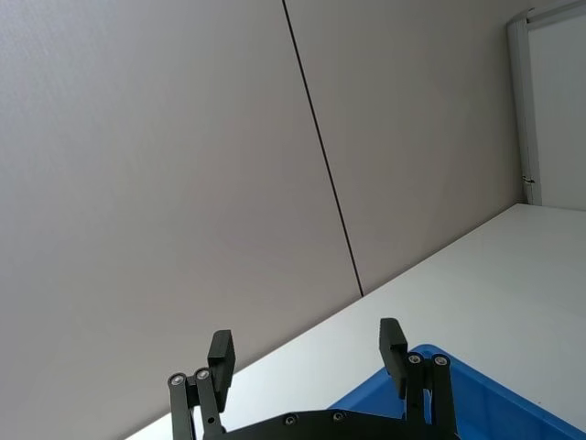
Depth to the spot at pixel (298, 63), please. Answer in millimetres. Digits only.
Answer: 506
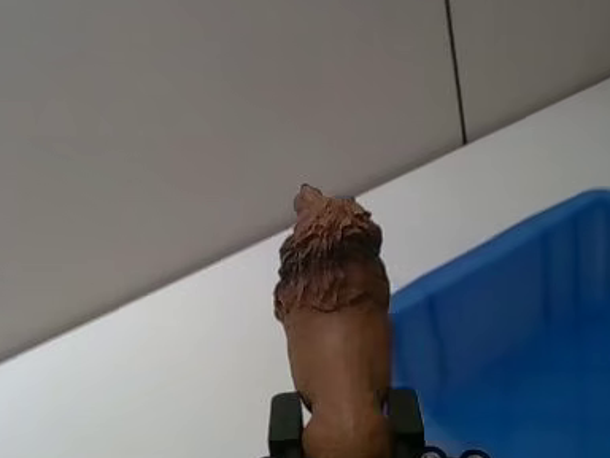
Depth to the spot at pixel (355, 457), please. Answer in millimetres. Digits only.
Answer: 157
